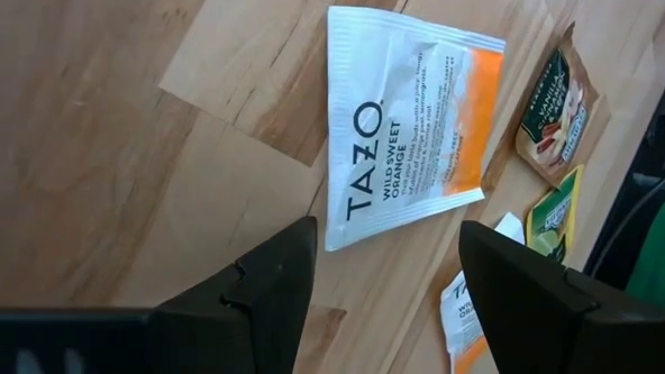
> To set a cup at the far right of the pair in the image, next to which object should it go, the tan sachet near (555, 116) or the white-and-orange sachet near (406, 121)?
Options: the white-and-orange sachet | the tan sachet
the tan sachet
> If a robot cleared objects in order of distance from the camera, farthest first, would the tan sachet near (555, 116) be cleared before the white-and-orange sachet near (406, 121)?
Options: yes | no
yes
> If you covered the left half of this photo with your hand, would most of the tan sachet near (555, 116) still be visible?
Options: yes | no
yes
